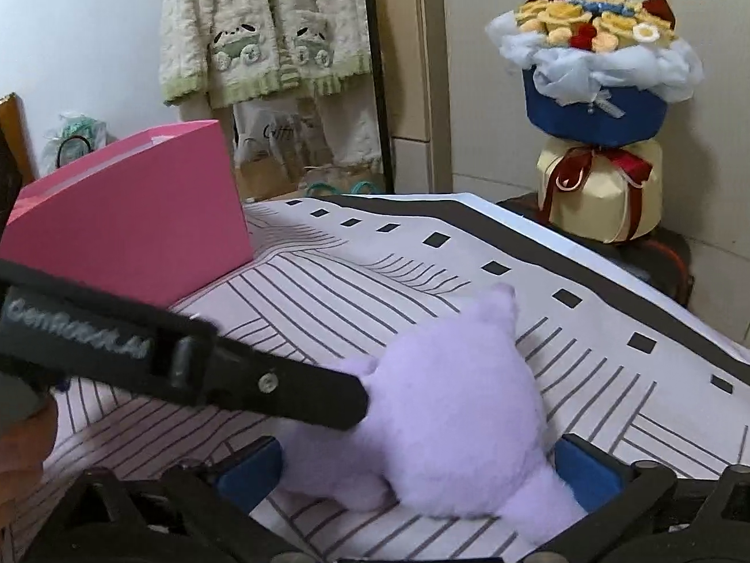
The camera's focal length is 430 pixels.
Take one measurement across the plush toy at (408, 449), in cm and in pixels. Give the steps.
True span: about 9.3 cm
Edges: (287, 489), (543, 406)
Span in pixels = sqrt((543 - 287)^2 + (489 - 406)^2) = 269 px
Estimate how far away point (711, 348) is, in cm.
22.8
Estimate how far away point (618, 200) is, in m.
0.507
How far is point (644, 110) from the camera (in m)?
0.411
